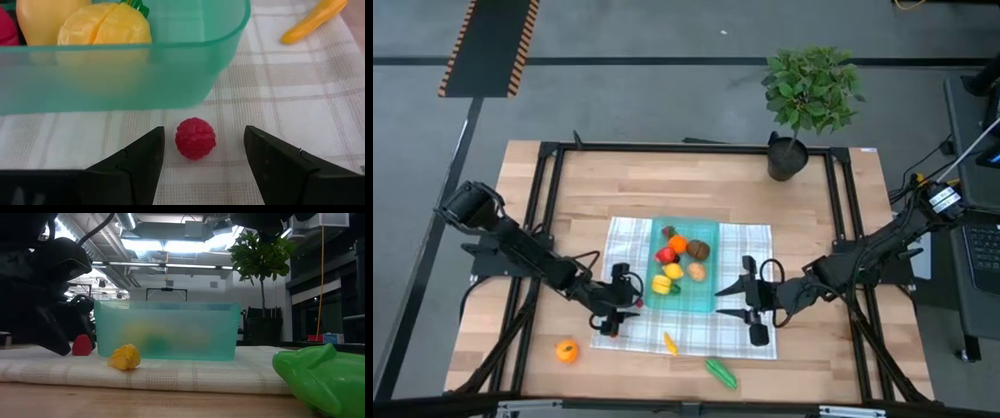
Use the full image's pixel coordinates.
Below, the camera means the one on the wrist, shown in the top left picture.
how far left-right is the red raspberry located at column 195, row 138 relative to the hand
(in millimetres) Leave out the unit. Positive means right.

-4

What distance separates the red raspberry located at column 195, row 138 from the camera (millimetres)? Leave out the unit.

97

